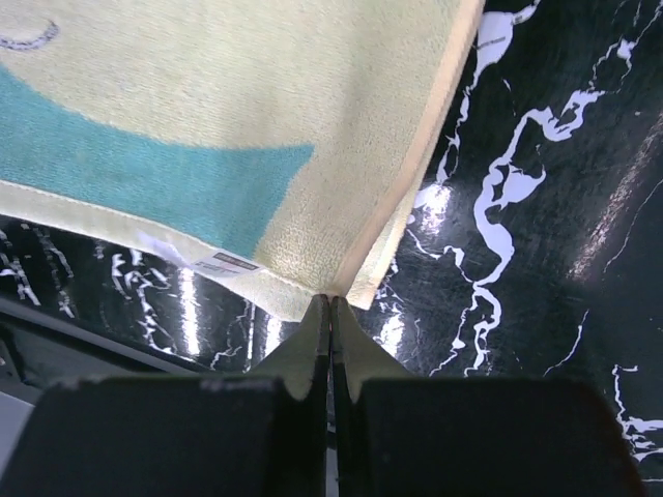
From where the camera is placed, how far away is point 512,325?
0.707 ft

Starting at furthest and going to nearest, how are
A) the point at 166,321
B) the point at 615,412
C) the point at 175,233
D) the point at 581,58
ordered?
the point at 166,321, the point at 615,412, the point at 175,233, the point at 581,58

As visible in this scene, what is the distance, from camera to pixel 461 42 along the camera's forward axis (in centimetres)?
15.0

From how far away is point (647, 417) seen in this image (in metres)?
0.220

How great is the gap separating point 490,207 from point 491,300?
0.053 meters

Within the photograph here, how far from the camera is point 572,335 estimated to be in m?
0.208

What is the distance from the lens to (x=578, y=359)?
21.4cm

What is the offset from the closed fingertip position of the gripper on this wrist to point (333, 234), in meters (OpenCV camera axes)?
(0.001, -0.027, 0.022)

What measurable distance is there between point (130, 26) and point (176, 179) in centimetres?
7.0

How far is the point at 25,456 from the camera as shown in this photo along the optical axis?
30mm

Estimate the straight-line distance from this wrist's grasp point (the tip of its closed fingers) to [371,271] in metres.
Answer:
0.071

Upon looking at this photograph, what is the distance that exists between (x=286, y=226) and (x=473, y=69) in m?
0.100

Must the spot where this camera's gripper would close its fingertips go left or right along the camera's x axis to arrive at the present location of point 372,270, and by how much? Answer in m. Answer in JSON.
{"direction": "right", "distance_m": 0.021}

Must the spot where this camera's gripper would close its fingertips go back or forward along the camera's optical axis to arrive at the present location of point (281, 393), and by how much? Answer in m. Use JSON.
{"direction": "back", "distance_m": 0.110}

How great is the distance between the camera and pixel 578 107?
157 millimetres

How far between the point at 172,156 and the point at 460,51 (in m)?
0.137

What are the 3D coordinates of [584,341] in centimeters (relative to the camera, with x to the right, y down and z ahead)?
(12.9, 4.6, 20.8)

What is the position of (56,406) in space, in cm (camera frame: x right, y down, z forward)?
(-2.3, 1.3, 3.3)

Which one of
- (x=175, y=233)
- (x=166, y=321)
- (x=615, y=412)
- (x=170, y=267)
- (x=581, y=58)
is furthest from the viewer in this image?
(x=166, y=321)

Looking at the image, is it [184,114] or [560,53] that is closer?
[560,53]

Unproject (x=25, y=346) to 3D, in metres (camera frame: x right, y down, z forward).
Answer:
(-0.291, 0.088, 0.376)

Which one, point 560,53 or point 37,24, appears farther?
point 37,24

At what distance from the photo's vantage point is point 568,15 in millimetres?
143

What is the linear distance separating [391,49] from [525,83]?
0.179 feet

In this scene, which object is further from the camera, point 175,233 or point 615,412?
point 615,412

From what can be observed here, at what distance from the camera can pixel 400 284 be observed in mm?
222

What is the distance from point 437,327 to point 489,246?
0.193 ft
